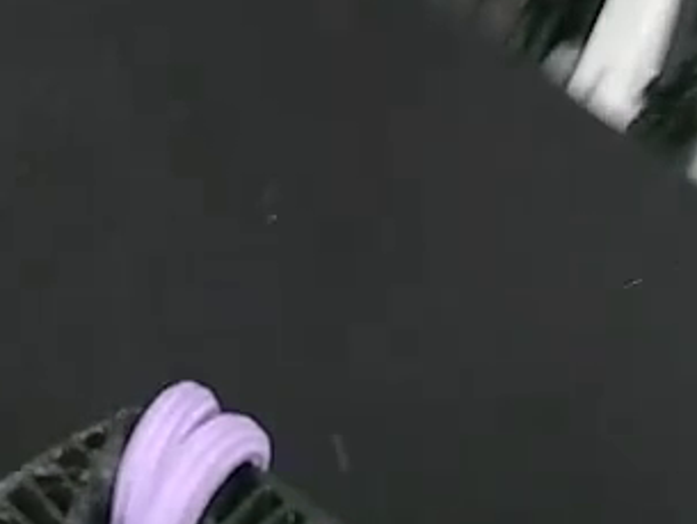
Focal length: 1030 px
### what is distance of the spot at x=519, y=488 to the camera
around 13.5 inches

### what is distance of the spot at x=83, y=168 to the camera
around 11.9 inches

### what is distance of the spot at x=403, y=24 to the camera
around 14.9 inches

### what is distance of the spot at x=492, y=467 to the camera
around 13.4 inches

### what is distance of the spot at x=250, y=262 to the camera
around 12.6 inches

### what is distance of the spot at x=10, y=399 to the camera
around 11.0 inches

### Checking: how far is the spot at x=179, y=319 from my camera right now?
around 12.0 inches

